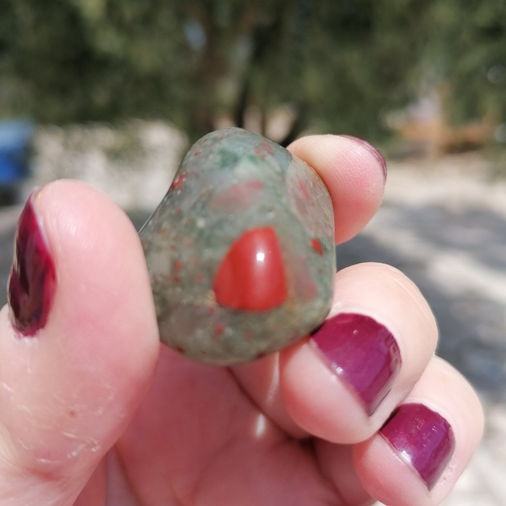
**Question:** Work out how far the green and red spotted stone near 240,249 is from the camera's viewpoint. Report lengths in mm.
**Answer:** approximately 87 mm

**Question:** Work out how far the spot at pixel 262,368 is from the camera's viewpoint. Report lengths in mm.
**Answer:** approximately 119 mm

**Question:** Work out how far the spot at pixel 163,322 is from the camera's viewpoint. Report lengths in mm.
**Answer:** approximately 89 mm

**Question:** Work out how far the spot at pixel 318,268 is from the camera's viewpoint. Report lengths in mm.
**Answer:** approximately 91 mm

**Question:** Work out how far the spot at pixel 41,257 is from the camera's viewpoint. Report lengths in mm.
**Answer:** approximately 84 mm

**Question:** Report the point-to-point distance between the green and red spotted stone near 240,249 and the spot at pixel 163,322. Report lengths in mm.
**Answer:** approximately 13 mm

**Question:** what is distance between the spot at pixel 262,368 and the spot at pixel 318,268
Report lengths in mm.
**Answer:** approximately 33 mm

